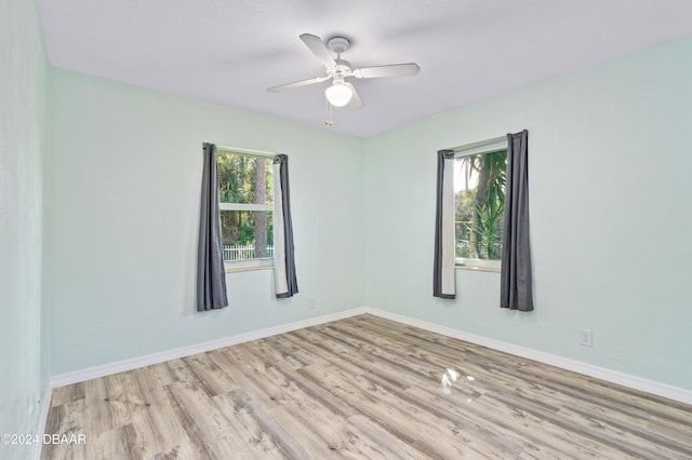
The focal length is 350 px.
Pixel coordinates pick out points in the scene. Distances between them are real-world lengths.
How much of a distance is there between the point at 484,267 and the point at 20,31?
376 centimetres

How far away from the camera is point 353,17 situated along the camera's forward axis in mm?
2133

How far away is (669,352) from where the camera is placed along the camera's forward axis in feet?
8.00

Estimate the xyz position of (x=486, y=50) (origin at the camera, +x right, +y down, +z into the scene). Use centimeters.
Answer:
(103, -132, 254)

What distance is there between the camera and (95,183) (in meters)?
2.88

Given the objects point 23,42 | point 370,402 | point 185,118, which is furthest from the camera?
point 185,118

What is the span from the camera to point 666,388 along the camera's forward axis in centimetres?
244

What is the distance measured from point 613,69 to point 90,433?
4.41 metres

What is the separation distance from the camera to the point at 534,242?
124 inches

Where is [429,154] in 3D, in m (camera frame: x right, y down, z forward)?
(0.98, -0.88, 4.05)

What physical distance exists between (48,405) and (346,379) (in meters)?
2.07

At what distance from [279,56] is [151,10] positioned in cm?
85

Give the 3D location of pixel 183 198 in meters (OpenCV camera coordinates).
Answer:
(-1.57, -0.31, 3.34)

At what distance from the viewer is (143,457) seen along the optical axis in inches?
72.6

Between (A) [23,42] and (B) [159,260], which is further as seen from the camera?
(B) [159,260]

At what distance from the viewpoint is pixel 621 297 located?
266 centimetres

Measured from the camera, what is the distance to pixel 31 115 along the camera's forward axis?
1736 mm

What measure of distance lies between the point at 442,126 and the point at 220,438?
3.54m

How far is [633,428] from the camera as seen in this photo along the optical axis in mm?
2080

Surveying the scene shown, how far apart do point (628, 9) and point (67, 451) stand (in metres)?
4.11

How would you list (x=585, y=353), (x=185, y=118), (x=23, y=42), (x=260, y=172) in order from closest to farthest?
(x=23, y=42), (x=585, y=353), (x=185, y=118), (x=260, y=172)

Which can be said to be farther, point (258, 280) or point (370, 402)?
point (258, 280)

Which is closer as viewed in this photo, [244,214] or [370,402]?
[370,402]
